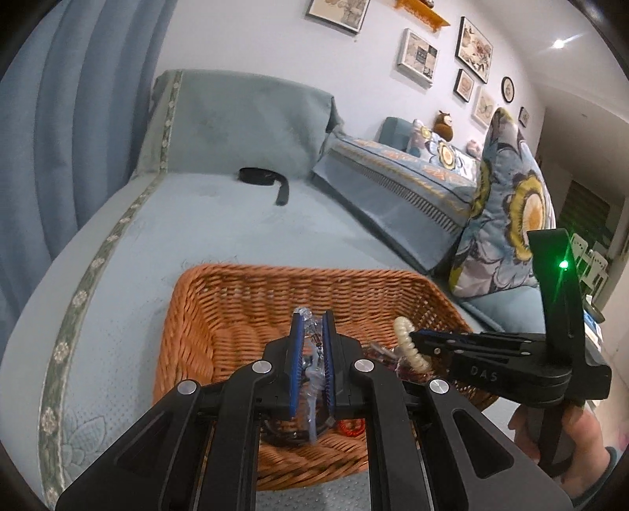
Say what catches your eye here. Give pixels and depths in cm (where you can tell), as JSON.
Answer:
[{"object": "black strap", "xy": [271, 181], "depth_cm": 84.9}, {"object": "clear crystal bead chain", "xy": [310, 377]}, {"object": "orange wicker basket", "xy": [243, 302], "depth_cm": 23.7}]

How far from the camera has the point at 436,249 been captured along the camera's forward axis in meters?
0.48

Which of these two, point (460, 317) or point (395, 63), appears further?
point (395, 63)

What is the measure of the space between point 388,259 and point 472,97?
185.0cm

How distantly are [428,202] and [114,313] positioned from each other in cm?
62.9

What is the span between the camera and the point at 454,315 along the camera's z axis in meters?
0.24

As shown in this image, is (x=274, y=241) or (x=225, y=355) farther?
(x=274, y=241)

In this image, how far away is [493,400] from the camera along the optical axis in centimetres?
14.5

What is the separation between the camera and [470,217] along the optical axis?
0.40 meters

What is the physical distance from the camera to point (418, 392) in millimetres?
69

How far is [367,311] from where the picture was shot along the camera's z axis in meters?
0.28

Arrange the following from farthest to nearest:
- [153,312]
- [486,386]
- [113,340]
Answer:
[153,312] → [113,340] → [486,386]

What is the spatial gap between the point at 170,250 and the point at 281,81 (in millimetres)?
885

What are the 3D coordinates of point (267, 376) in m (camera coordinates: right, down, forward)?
(-0.016, 0.039, 0.074)

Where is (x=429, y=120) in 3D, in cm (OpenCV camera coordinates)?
(78.1, -94.3, 130.5)

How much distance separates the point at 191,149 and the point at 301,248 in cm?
69.3

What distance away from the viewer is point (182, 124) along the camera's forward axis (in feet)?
2.39

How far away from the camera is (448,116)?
1.26m
